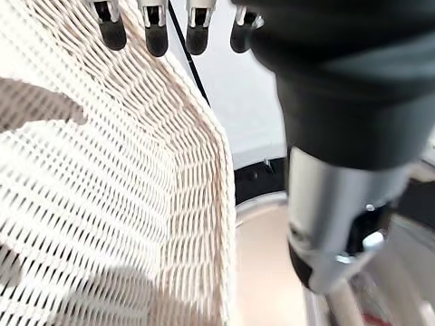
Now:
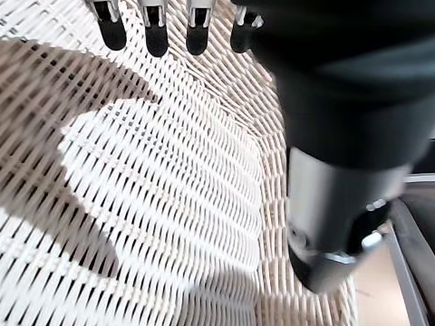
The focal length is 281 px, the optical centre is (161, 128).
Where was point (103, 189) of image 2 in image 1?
out of view
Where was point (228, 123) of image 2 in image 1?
[144, 140]
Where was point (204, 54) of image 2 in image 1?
[122, 79]
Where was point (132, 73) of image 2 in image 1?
[43, 96]
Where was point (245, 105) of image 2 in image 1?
[162, 122]
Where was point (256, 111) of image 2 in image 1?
[173, 128]
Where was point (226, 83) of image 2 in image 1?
[143, 102]
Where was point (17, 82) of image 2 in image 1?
out of view
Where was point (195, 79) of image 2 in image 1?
[112, 97]
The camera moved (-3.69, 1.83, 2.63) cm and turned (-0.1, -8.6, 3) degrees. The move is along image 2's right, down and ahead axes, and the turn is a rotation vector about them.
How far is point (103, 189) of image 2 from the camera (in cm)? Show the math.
In image 1: out of view, so can't triangulate
Depth by eye ≈ 15.3 cm
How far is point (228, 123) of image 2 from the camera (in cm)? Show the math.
In image 1: (144, 140)
Lens distortion: small
Without the rotation = (144, 140) rotated by (0.1, 8.6, -3) degrees = (187, 139)
Parallax in x = 187 - 228 = -41 px
Pixels from centre = 187 - 161 = 26 px
Depth = (focal length · move right - pixels from centre · move ahead) / parallax = (281 · (-3.69) - 26 · 2.63) / (-41) = (-1036.89 - 68.38) / (-41) = -1105.27 / (-41) = 27.0 cm
